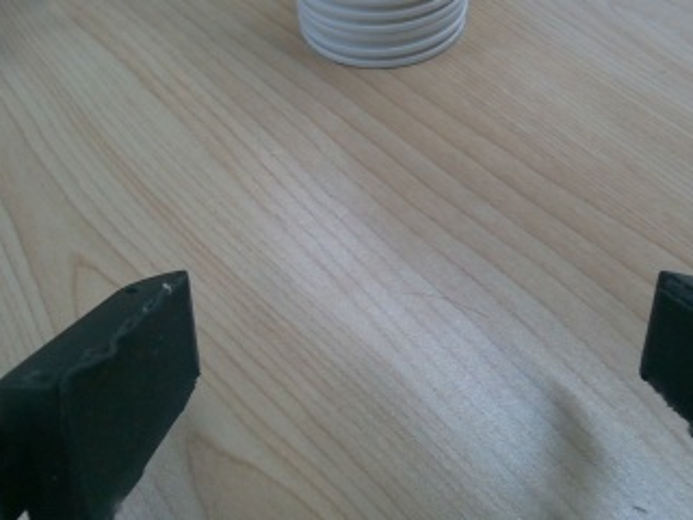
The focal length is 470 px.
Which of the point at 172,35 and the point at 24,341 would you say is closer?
the point at 24,341

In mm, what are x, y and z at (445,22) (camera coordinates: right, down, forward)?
(39, -93, 181)

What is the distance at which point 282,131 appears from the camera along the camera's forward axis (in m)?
0.176

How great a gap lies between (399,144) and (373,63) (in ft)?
0.141

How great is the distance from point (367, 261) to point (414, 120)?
0.206 ft

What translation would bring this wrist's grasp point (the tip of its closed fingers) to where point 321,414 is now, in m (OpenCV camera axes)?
(-0.022, 0.033, 0.009)

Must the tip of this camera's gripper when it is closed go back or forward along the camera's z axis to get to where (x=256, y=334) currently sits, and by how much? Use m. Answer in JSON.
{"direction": "forward", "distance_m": 0.023}

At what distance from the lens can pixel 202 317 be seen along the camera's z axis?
0.139 meters

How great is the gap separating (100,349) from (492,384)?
9.2cm

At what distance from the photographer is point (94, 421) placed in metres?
0.063

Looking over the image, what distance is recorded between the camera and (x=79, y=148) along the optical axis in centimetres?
18.2

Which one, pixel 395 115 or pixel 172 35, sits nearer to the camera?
pixel 395 115

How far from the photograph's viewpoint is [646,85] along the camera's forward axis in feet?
0.559

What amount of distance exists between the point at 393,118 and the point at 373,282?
7.0 cm

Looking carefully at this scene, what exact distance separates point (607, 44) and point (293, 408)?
185mm

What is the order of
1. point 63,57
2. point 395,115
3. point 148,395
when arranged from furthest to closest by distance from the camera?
point 63,57
point 395,115
point 148,395

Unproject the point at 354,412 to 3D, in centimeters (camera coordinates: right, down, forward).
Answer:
(0.2, 3.9, 12.0)

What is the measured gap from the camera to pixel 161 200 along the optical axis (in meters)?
0.164

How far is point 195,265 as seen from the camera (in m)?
0.149

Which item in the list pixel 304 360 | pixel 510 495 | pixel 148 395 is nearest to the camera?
pixel 148 395

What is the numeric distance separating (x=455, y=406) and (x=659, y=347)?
0.166 feet

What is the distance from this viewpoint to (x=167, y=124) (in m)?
0.185

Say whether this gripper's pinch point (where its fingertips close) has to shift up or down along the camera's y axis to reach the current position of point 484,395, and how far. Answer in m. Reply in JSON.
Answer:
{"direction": "down", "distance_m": 0.028}

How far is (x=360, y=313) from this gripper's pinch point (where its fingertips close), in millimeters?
27

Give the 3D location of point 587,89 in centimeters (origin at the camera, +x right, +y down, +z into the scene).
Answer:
(9.2, -6.5, 17.2)

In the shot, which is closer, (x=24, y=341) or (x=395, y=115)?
(x=24, y=341)

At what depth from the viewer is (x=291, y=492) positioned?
0.368 feet
